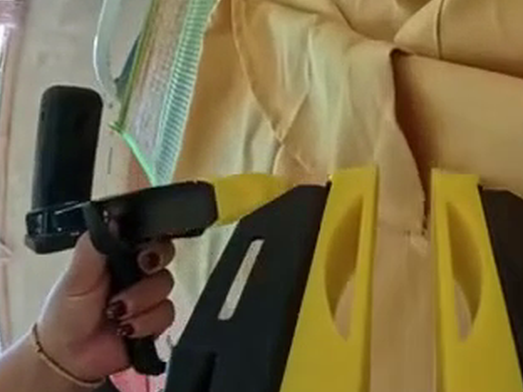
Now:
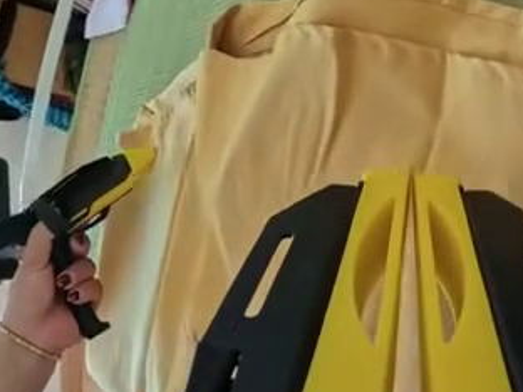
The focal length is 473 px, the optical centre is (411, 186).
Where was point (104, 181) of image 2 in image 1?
moved
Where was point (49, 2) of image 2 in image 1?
out of view
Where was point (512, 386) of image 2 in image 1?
on the gripper
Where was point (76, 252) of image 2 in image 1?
moved
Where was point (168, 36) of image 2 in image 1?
out of view
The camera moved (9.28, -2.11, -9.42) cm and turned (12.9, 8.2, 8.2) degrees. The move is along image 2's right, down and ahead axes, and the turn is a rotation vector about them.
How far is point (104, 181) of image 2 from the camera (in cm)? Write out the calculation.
In image 1: it moved, so can't triangulate
Estimated depth ≈ 36.3 cm
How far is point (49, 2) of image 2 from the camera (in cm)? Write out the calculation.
In image 1: out of view, so can't triangulate
Estimated depth ≈ 177.7 cm
